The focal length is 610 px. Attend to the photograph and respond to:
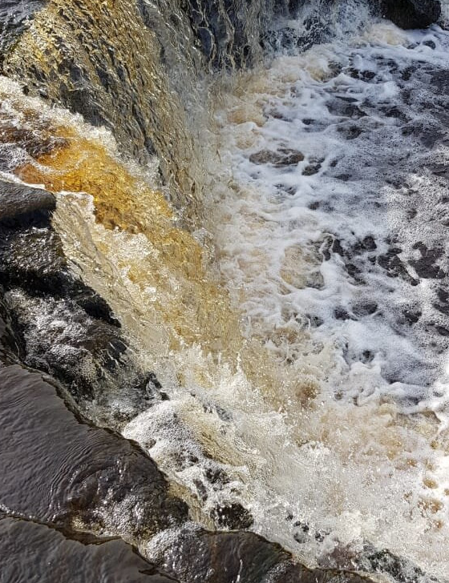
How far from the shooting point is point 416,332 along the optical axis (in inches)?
177

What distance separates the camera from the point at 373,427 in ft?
12.5

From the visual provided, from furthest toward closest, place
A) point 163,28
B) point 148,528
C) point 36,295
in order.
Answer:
point 163,28
point 36,295
point 148,528

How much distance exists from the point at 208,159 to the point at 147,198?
188 cm

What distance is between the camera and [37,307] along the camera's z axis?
3.04 meters

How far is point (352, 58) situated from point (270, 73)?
3.79 feet

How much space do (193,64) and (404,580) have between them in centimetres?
515

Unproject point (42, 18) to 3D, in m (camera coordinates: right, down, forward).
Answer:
(-1.40, -2.10, 4.66)

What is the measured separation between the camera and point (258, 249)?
16.5 ft

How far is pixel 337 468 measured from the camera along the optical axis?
3466mm

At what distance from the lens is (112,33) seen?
493cm

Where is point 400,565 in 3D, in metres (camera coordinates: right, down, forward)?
(0.84, 1.31, 2.91)

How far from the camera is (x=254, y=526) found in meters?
2.61

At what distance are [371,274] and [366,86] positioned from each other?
3146mm

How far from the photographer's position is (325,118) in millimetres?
6661

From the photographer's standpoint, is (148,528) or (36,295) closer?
(148,528)

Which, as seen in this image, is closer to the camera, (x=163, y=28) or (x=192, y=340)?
(x=192, y=340)

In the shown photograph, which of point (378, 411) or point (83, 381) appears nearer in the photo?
point (83, 381)

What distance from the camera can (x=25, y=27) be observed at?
15.1 ft

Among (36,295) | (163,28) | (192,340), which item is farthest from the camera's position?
(163,28)

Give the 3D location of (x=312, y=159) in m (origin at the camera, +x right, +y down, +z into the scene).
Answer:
(0.89, -1.33, 6.14)

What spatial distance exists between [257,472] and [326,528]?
0.44 m

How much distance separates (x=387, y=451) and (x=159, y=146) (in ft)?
9.89
